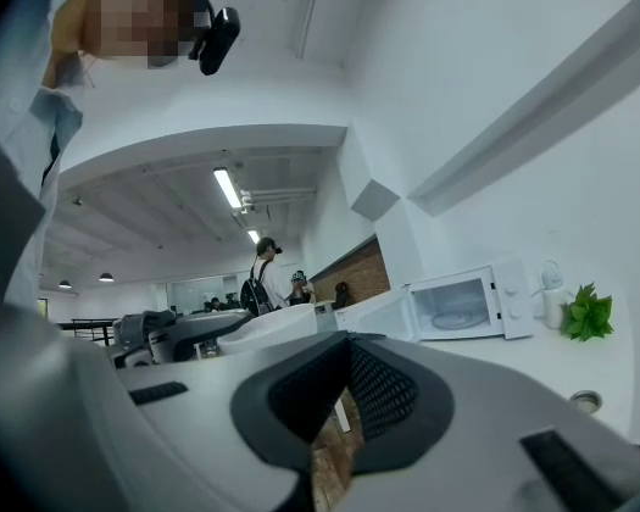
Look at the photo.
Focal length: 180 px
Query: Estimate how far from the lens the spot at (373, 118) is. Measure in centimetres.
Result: ~103.6 centimetres
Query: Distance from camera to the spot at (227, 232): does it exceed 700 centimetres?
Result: No
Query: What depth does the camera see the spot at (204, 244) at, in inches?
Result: ~194.5 inches
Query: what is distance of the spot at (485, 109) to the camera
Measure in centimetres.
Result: ~36.8 centimetres
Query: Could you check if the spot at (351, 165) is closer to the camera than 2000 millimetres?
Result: Yes
